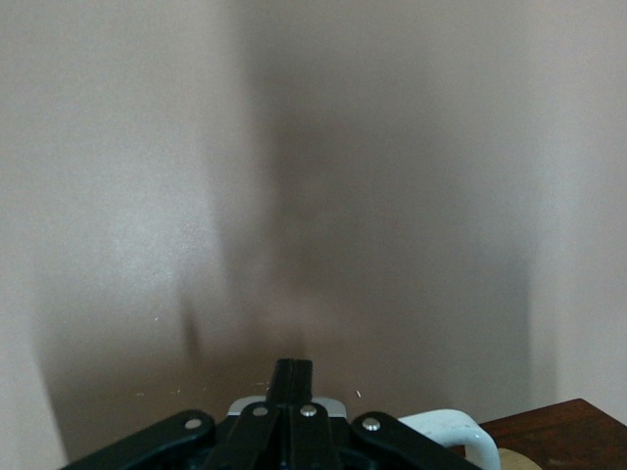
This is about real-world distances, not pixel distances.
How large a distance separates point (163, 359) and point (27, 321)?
0.087 m

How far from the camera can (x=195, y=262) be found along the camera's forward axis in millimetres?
254

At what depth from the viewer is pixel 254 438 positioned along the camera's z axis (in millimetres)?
102

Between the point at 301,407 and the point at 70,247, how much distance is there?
0.651 ft

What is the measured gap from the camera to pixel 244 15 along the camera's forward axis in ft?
0.766

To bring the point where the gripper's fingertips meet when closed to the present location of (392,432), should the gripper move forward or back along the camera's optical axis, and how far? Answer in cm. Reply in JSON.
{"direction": "back", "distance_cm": 5.9}

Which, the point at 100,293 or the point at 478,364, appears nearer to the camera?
the point at 100,293

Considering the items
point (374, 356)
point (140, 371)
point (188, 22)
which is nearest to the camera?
point (188, 22)

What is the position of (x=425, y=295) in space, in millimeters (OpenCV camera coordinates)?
(83, 43, 289)

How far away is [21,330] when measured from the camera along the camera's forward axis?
24.1 centimetres

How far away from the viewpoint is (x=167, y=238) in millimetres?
248

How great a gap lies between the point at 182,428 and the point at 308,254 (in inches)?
6.68

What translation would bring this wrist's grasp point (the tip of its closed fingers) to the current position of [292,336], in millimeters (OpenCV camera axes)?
(-7, 8, 111)

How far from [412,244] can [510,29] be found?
0.546ft

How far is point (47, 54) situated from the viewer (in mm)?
219

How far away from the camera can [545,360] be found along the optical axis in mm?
319

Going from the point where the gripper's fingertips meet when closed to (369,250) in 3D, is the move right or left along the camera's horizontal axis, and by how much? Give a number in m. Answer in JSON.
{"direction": "right", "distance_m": 0.049}

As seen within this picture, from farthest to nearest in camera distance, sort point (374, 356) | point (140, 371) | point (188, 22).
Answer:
point (374, 356), point (140, 371), point (188, 22)

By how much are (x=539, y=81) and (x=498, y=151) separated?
0.192 feet

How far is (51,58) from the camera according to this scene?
0.219 m

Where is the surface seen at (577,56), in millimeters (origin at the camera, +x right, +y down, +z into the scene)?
(193, -135, 278)

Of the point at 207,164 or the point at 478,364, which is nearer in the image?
the point at 207,164

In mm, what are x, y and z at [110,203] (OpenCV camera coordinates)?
(-130, -23, 238)

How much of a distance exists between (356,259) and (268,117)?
115 millimetres

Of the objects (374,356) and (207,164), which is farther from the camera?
(374,356)

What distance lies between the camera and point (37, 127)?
0.224 metres

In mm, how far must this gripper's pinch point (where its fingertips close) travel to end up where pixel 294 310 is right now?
109
